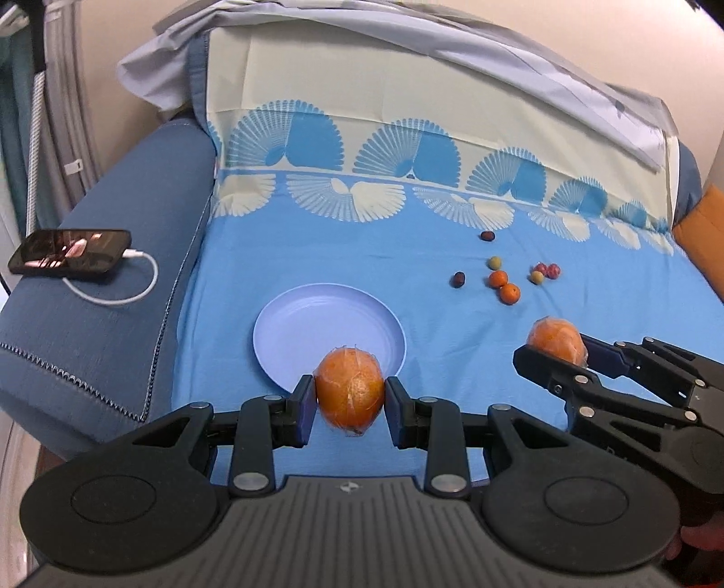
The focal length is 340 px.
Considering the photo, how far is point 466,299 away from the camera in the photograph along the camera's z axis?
0.55 metres

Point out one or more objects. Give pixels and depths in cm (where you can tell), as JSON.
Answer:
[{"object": "pale grey cloth", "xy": [452, 50], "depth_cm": 58.8}, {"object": "black smartphone", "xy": [69, 250], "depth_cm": 27.1}, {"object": "white charging cable", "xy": [157, 273]}, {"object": "round pale lilac plastic plate", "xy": [325, 325], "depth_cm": 47.1}]

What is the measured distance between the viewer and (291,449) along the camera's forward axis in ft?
1.12

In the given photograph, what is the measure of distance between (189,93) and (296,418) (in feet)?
2.65

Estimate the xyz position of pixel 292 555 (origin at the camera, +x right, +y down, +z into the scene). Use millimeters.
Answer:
(-9, 40, 41)

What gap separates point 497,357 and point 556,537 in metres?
0.46

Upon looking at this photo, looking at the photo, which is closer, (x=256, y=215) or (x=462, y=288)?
(x=462, y=288)

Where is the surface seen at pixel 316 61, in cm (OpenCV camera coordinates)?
(-7.7, -51.8, 58.8)

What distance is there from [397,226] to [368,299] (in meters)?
0.25

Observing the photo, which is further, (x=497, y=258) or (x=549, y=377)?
(x=497, y=258)

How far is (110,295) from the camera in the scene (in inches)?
10.93

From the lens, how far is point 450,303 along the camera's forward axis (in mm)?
541

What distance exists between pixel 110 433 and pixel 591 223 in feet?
4.00

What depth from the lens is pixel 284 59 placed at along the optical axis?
0.57m

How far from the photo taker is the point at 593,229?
825 millimetres

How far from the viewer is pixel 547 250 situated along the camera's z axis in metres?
0.70

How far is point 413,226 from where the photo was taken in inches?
26.99

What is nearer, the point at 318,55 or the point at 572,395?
the point at 572,395
